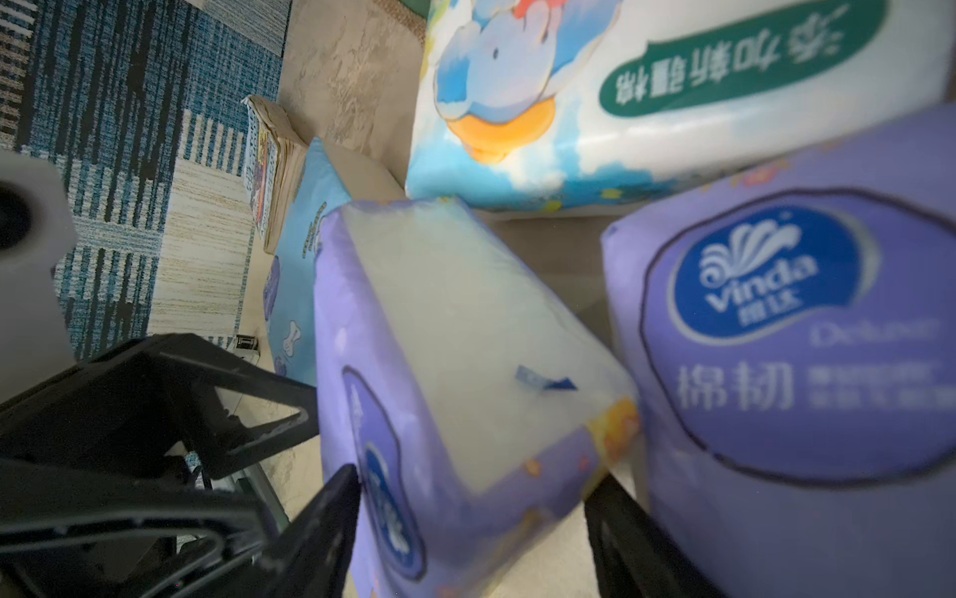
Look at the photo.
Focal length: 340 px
In the camera image, which way does the gripper travel when it goes straight from the white elephant pack at [585, 102] over to the lilac pack at [781, 279]: right or left? right
If this photo were flipped upside down, would the lilac pack at [781, 279] appear above the white elephant pack at [585, 102]? yes
In a horizontally flipped copy of this image, which side of the white elephant pack at [585, 102] would the lilac pack at [781, 279] be on, right or left? left
In a depth visualization where nearer surfaces are drawn brighter, which would appear darker, the lilac pack at [781, 279] or the white elephant pack at [585, 102]? the white elephant pack
